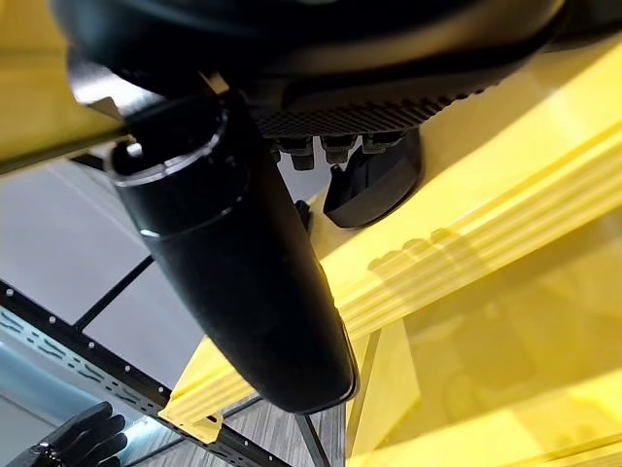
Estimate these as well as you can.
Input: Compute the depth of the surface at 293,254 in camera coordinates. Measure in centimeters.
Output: Somewhere near 6.3 centimetres.
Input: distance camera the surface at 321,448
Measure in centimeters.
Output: It's 57.3 centimetres away.
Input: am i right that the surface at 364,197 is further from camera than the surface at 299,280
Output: yep
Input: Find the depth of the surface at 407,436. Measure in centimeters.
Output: It's about 53.5 centimetres away.
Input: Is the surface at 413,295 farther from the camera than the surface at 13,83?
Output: yep
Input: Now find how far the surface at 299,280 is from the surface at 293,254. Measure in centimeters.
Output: Somewhere around 0.6 centimetres.
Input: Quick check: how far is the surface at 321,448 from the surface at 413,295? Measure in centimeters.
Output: About 48.7 centimetres.
